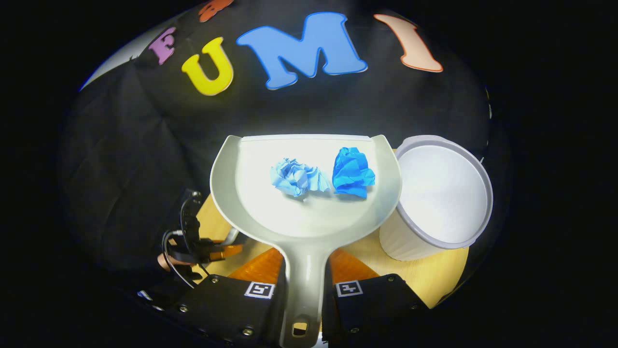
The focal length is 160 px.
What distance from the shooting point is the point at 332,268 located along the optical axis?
3.57 inches

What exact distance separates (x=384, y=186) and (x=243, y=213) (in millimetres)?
162

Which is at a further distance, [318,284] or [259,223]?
[259,223]

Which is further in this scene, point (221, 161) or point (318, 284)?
point (221, 161)

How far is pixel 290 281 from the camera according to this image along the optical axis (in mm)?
81

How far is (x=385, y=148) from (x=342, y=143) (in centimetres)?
5.9

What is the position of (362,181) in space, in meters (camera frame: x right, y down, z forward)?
(0.057, 0.004, 0.160)

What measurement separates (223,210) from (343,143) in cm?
17.5

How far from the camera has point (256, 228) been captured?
140mm

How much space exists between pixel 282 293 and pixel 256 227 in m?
0.09

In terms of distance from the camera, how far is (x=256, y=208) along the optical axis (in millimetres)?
166

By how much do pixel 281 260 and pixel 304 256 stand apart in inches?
0.72

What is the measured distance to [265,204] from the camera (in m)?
0.17

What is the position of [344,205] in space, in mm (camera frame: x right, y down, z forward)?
(39, 35, 168)

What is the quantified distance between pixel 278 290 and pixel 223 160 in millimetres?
167

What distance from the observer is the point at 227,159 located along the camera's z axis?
176 millimetres

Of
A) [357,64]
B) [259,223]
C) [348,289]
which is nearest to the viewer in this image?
[348,289]

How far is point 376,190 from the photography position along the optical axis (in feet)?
0.56

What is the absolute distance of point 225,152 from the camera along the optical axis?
0.574 feet

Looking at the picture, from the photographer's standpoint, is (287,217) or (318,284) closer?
(318,284)

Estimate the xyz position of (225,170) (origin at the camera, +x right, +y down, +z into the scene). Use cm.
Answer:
(-10.3, -1.0, 16.8)

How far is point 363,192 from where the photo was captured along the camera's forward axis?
0.16 m

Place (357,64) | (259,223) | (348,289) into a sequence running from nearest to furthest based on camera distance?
1. (348,289)
2. (259,223)
3. (357,64)
